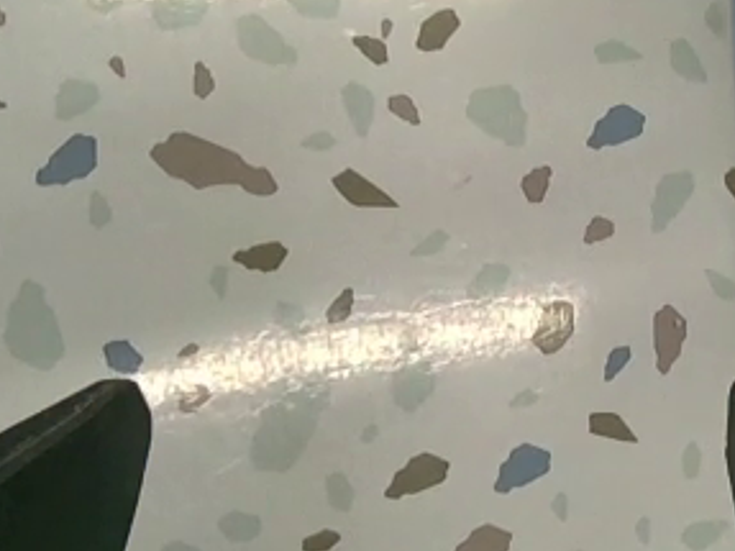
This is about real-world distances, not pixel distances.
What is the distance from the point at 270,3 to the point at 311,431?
112 mm

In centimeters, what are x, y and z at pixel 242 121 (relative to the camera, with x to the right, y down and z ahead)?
(-3.1, -3.9, 25.5)

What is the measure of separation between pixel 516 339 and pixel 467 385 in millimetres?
19

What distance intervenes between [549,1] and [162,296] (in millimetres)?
130

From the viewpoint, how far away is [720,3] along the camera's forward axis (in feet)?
0.939

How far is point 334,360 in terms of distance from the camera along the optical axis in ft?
0.888

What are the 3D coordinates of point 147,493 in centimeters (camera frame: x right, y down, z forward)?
(-5.5, 5.5, 26.2)

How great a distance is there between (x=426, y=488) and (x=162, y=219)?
104 mm

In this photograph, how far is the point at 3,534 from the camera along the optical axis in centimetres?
10.9

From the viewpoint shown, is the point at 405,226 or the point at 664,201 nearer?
the point at 405,226

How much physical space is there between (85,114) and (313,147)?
0.182 feet

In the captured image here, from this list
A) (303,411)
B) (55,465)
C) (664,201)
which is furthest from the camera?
(664,201)

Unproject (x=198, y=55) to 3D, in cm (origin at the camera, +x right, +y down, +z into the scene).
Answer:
(-4.1, -5.4, 24.9)

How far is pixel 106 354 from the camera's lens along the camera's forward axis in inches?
10.03

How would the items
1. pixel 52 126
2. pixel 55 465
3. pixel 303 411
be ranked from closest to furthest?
pixel 55 465 < pixel 52 126 < pixel 303 411

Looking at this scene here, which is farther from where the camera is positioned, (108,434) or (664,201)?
(664,201)

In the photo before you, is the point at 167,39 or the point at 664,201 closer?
the point at 167,39

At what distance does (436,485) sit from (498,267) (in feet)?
0.210

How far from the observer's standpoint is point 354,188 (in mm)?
265

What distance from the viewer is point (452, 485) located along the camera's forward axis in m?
0.286

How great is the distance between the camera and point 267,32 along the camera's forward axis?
25.3cm

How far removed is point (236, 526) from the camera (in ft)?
0.886

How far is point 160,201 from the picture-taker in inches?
9.95
